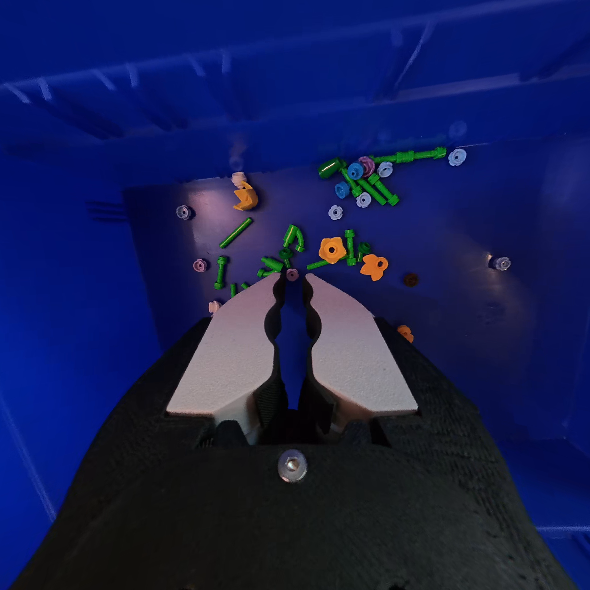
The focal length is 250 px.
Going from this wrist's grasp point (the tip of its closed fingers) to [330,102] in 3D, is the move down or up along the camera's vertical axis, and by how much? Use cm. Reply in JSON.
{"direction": "up", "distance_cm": 5.2}

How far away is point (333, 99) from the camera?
0.257 feet

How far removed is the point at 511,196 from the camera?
0.424ft

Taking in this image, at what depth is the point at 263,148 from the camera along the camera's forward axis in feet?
0.350

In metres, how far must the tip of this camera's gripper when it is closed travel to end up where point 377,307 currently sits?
0.053

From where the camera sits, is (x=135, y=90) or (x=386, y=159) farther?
(x=386, y=159)

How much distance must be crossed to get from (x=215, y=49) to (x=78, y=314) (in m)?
0.120

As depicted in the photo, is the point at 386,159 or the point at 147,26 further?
the point at 386,159

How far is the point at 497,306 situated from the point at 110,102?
0.640 ft

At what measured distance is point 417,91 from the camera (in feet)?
0.257

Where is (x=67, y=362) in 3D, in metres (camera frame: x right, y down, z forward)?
(-0.100, 0.030, 0.108)

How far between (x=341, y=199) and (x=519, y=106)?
7.4 centimetres

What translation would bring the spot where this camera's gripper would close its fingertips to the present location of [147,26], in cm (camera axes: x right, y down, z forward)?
(-2.9, -4.5, -9.3)

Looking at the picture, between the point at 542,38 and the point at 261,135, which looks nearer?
the point at 542,38

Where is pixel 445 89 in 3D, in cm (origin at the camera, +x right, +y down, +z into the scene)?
(4.8, -6.5, 7.8)

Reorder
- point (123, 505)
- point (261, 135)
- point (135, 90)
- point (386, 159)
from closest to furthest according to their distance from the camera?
point (123, 505), point (135, 90), point (261, 135), point (386, 159)

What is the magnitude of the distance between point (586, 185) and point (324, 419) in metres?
0.175

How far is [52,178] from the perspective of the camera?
0.107 meters

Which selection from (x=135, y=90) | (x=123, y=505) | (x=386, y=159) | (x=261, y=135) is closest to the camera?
(x=123, y=505)

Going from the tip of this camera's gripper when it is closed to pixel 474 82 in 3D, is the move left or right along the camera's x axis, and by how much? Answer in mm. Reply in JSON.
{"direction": "right", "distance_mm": 56}

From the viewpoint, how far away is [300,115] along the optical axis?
0.280 feet

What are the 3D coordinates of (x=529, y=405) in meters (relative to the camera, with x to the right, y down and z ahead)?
(0.149, 0.070, 0.157)

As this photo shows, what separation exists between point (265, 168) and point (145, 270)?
94 mm

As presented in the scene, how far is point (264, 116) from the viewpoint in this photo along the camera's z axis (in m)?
0.084

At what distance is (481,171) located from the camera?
127mm

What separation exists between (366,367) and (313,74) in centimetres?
8.4

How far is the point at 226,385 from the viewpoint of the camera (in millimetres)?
70
